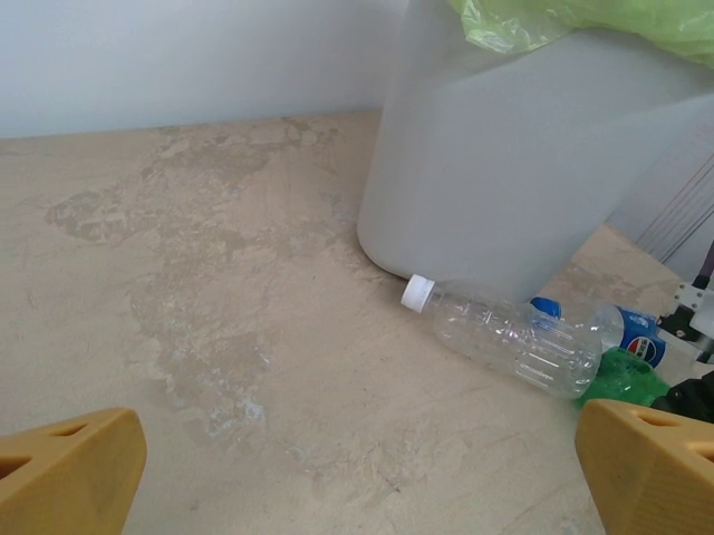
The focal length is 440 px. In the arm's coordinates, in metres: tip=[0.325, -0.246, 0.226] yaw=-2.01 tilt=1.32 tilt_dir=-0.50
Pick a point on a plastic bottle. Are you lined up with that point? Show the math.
Plastic bottle: pixel (517, 339)
Going straight down, the gripper lands: below the picture
Offset right in the picture ≈ 0.176 m
Offset up in the picture ≈ 0.184 m
Picture right, in the arm's axes = (cos(yaw), sin(yaw)) = (cos(-2.01), sin(-2.01)) = (-0.425, -0.905)
Picture up, in the arm's axes = (-sin(yaw), cos(yaw)) = (0.905, -0.425)
Move = offset right · picture right + offset up · picture up = 0.176 · (-0.425, -0.905) + 0.184 · (0.905, -0.425) = (0.092, -0.237) m
Target = tip + move = (0.325, -0.246) + (0.092, -0.237) = (0.417, -0.483) m
Distance to move = √(0.092² + (-0.237)²) = 0.254 m
Lined up (within 0.02 m)? 0.254 ≥ 0.02, so no
